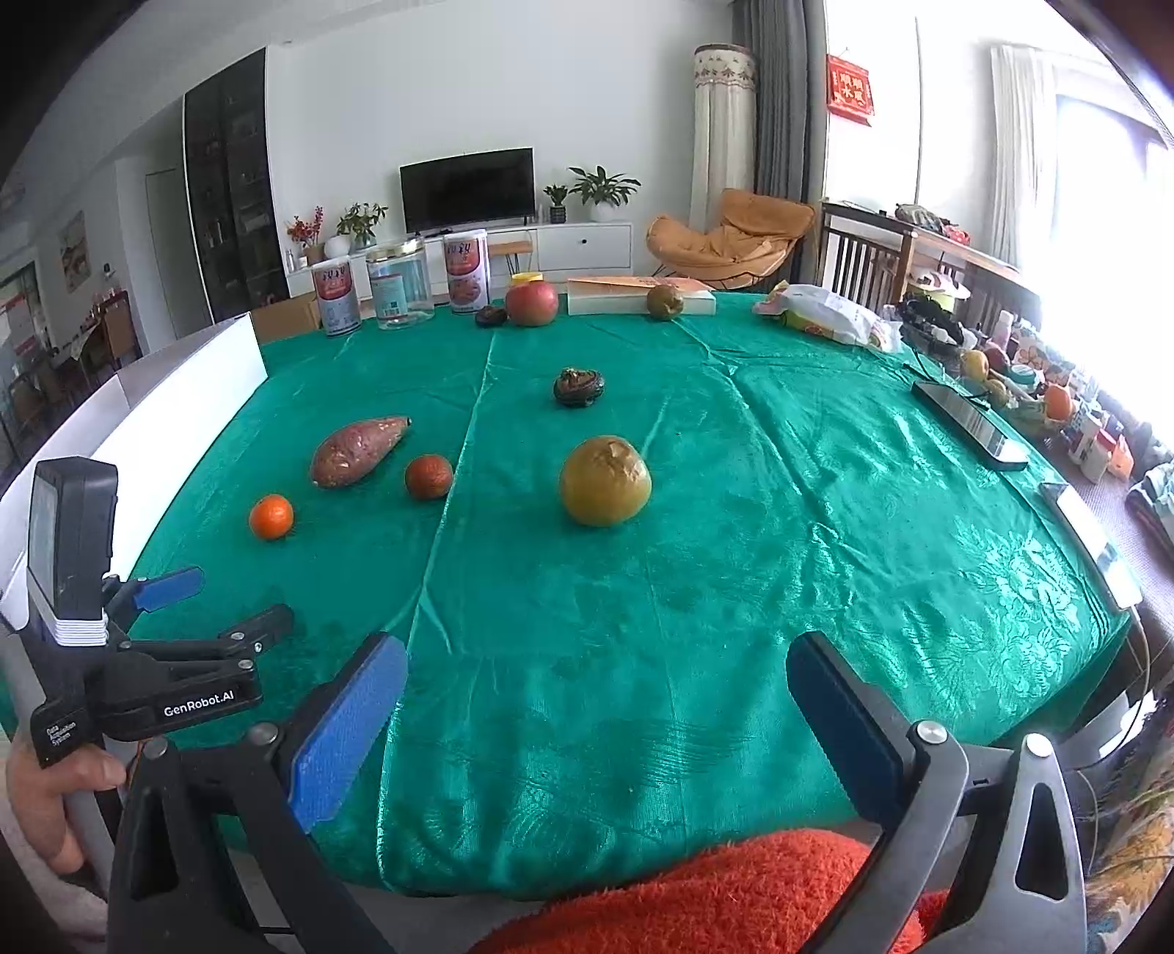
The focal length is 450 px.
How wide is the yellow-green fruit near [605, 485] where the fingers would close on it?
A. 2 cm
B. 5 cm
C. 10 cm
B
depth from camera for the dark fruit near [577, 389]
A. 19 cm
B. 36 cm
B
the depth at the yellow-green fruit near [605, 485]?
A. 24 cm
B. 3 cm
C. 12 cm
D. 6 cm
A
